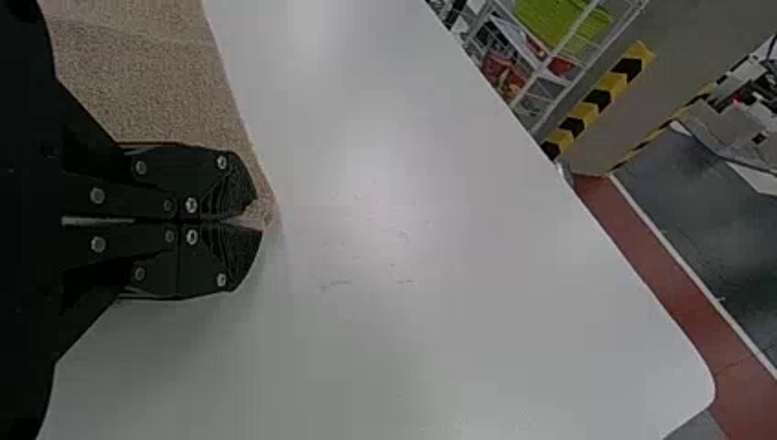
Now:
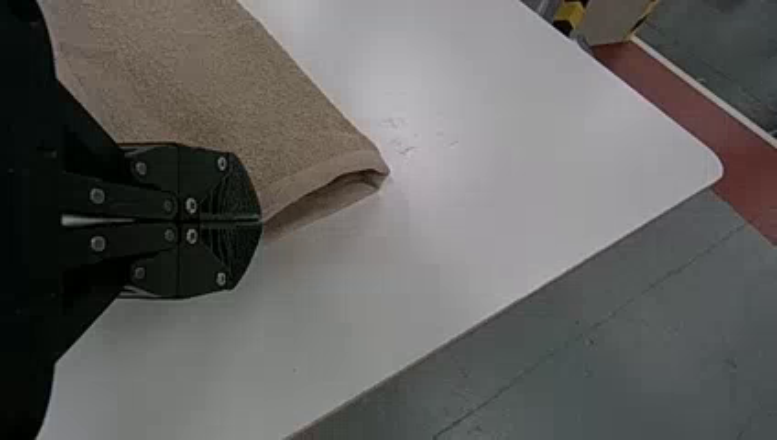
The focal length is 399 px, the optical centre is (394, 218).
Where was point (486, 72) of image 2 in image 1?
[465, 196]
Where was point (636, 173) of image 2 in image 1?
[618, 374]
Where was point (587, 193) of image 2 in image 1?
[556, 398]
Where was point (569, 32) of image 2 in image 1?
[555, 155]
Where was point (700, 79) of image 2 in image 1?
[663, 230]
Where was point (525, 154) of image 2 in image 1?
[487, 322]
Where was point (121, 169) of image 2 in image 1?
on the gripper
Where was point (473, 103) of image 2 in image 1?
[440, 234]
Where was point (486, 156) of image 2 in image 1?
[437, 316]
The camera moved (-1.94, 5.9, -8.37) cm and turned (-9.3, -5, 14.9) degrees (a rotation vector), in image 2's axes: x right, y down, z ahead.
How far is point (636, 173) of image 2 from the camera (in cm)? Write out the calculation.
Same point in image 1: (618, 374)
Lens distortion: small
With the camera's turn undone = (618, 374) rotated by (9.3, 5, -14.9) degrees = (682, 243)
Shift in y = 243 - 173 = 70 px
Pixels from centre = 243 - 218 = 25 px
Depth = (focal length * move down - pixels from centre * move ahead) / shift = (399 * 5.9 - 25 * (-8.37)) / 70 = (2354.1 - (-209.25)) / 70 = 2563.35 / 70 = 36.6 cm
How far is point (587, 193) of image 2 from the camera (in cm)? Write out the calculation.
Same point in image 1: (556, 398)
Lens distortion: small
With the camera's turn undone = (556, 398) rotated by (9.3, 5, -14.9) degrees = (622, 281)
Shift in y = 281 - 193 = 88 px
Pixels from centre = 281 - 218 = 63 px
Depth = (focal length * move down - pixels from centre * move ahead) / shift = (399 * 5.9 - 63 * (-8.37)) / 88 = (2354.1 - (-527.31)) / 88 = 2881.41 / 88 = 32.7 cm
